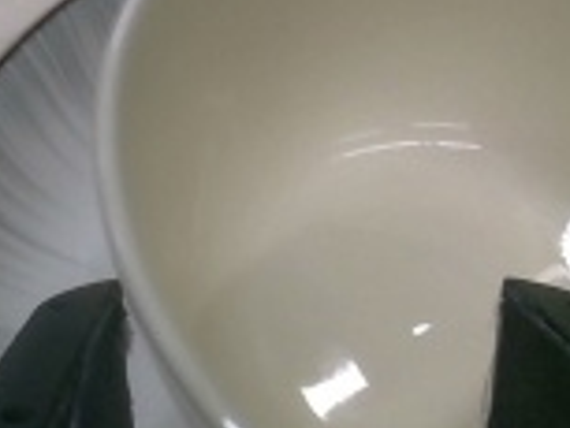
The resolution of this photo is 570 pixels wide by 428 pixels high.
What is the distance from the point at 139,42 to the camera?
10.7cm

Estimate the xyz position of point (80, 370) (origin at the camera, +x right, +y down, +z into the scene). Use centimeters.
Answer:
(-2.0, 1.5, 7.8)

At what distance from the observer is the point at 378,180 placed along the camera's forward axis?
170mm

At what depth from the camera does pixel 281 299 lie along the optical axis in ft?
0.520

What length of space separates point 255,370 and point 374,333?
0.085 ft

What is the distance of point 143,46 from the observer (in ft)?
0.358

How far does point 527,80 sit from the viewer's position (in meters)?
0.155

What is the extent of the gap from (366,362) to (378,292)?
0.016 metres

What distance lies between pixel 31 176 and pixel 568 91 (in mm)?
100

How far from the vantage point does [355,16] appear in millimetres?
143

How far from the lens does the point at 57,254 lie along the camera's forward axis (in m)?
0.148

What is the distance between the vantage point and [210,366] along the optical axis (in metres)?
0.146

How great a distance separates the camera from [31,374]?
7.5 centimetres

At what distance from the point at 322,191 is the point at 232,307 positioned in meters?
0.031

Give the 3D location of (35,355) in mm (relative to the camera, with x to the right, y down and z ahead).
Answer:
(-25, 14, 78)

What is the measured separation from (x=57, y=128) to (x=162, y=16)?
5.0 cm

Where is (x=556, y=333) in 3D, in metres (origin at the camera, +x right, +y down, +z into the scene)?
(0.029, 0.013, 0.088)

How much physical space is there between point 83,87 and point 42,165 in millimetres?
19
